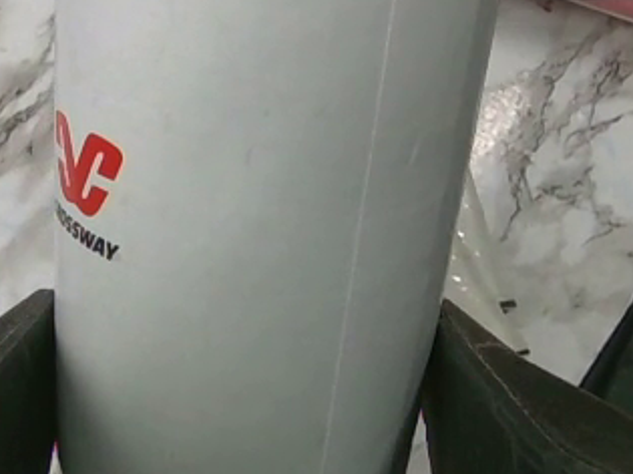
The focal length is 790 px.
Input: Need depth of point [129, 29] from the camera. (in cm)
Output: 9.2 cm
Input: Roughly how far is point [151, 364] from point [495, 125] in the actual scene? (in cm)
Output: 30.7 cm
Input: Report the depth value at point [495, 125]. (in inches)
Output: 15.1 in
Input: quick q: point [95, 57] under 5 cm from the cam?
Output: No
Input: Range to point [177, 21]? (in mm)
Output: 89 mm
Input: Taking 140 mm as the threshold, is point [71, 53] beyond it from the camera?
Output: No
